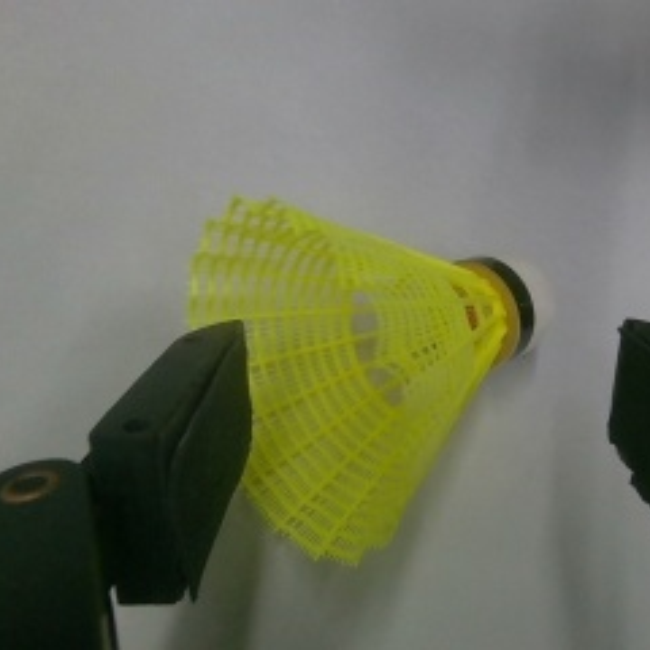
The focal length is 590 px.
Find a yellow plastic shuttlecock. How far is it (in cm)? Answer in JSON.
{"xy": [304, 288], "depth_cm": 12.7}
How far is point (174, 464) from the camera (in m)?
0.066
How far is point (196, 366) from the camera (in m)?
0.080
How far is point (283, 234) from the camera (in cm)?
11.2
